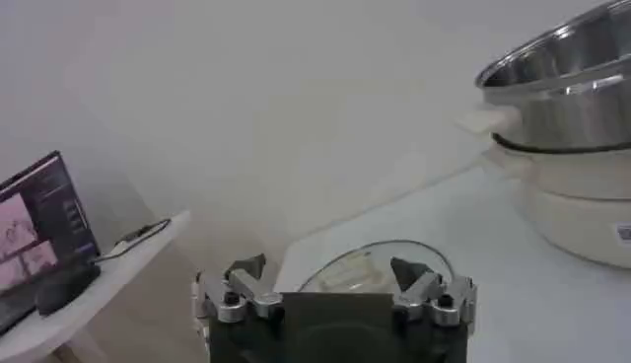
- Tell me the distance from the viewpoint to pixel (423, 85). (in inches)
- 25.6 in
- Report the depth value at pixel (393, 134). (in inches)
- 27.4 in
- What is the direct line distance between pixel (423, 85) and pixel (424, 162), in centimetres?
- 16.4 cm
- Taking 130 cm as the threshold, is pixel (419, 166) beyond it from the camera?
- no
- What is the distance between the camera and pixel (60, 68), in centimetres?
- 73.5 cm
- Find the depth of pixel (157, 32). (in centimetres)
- 67.3 cm
